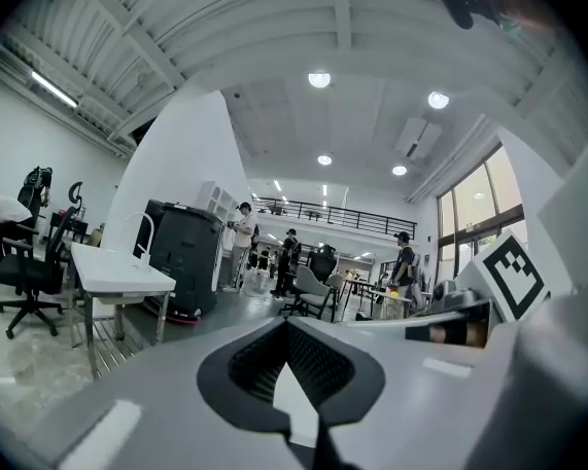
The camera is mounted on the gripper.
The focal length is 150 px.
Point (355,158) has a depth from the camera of 613.3 cm.
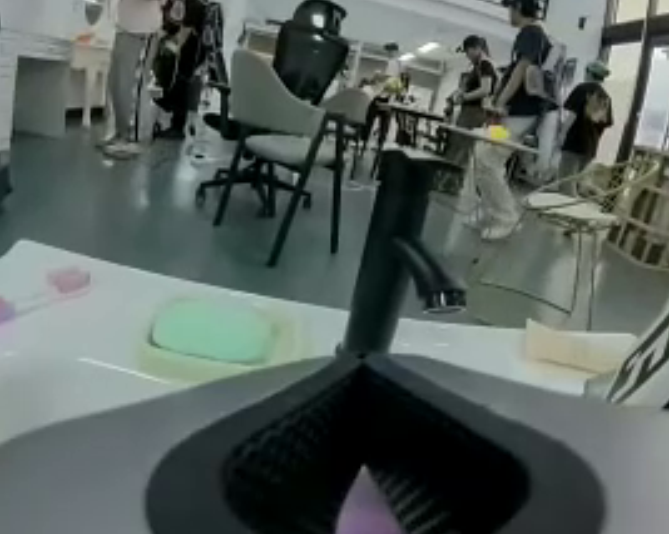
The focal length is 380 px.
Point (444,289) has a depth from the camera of 19.5 cm.
